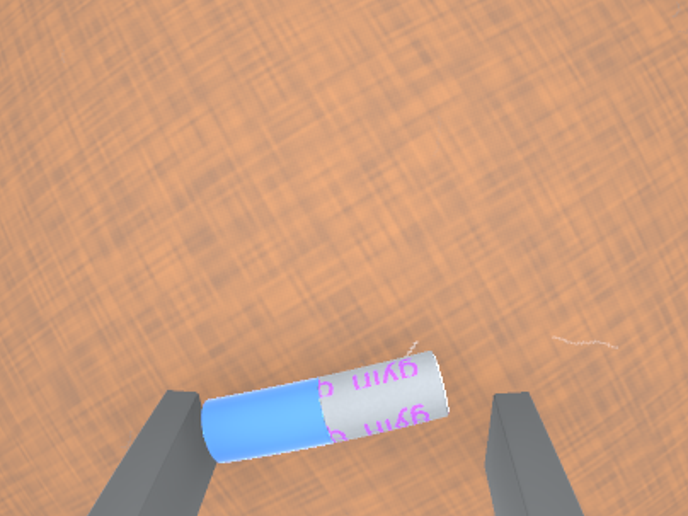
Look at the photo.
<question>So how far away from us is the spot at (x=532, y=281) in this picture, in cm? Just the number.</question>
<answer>10.7</answer>
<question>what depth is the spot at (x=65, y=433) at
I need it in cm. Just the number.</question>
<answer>11.5</answer>
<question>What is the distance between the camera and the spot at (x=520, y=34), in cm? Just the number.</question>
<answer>10.5</answer>
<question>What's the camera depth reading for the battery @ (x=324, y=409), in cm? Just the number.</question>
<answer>9.7</answer>
